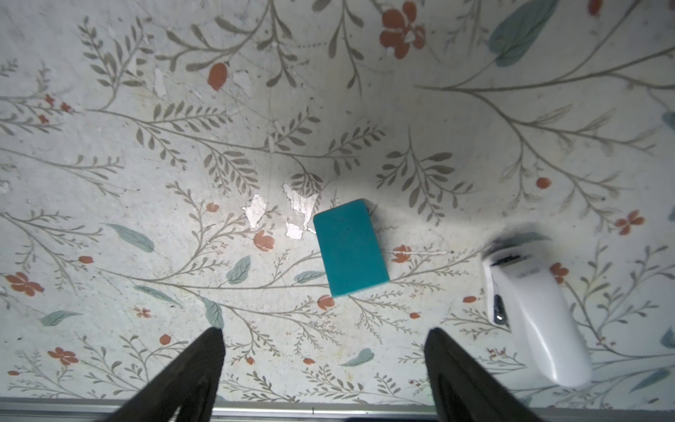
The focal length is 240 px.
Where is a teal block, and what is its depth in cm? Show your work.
Position in the image: (354, 266)
Endpoints: (322, 256), (376, 239)
Apparent size = √((376 - 322)² + (256 - 239)²) = 57 px
Physical size ≈ 2.9 cm
Distance = focal length × physical size / apparent size = 240 × 2.9 / 57 = 12.2 cm
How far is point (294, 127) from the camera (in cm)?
11.2
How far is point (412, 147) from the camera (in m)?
0.116
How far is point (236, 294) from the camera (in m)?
0.152
